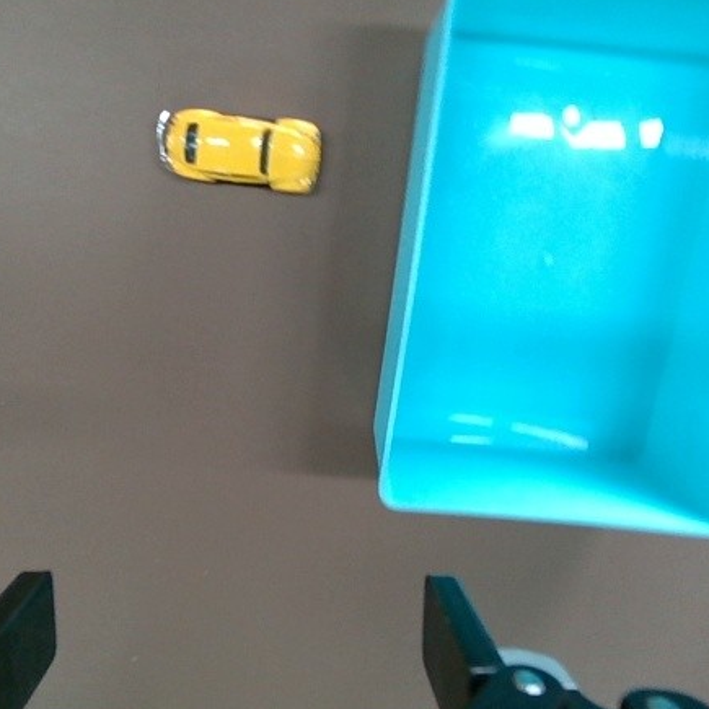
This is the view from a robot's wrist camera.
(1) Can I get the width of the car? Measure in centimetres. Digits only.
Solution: 4.4
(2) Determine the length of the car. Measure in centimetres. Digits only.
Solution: 11.7
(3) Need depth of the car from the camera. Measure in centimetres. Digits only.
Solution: 42.3
